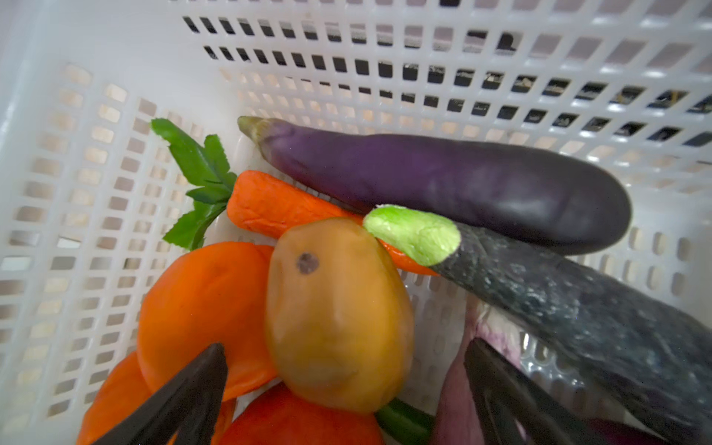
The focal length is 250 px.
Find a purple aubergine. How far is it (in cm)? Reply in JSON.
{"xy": [537, 195], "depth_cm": 9.4}
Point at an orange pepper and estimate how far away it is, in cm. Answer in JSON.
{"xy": [206, 300], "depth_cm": 10.7}
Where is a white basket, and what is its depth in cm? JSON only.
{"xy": [577, 78], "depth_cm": 8.6}
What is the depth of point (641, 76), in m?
0.080
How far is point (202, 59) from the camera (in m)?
0.136
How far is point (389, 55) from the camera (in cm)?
10.0
